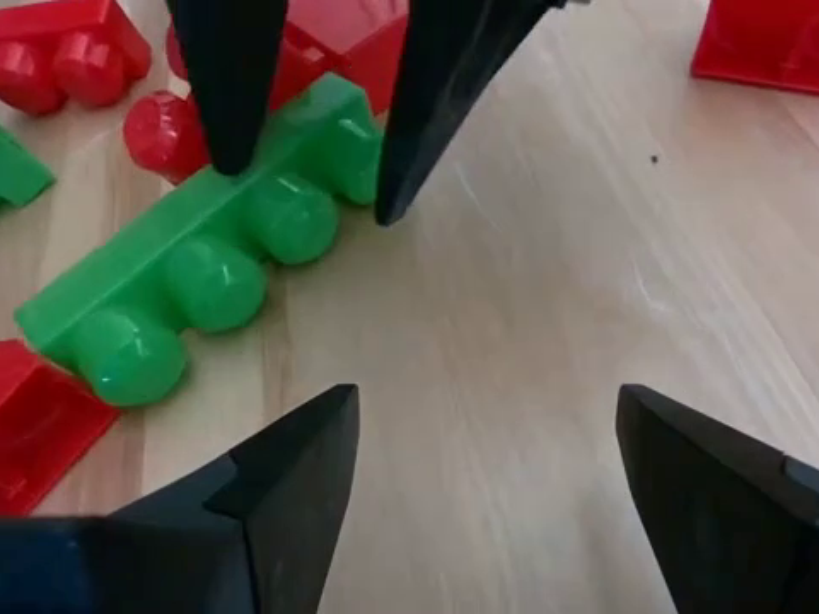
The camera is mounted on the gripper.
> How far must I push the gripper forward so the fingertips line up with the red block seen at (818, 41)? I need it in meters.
0.113 meters along the approach axis.
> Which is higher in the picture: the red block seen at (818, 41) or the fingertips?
The red block seen at (818, 41) is higher in the picture.
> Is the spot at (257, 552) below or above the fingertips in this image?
The spot at (257, 552) appears below the fingertips in the image.
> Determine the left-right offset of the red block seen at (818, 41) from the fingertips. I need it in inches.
Roughly 4.7 inches right for the red block seen at (818, 41).
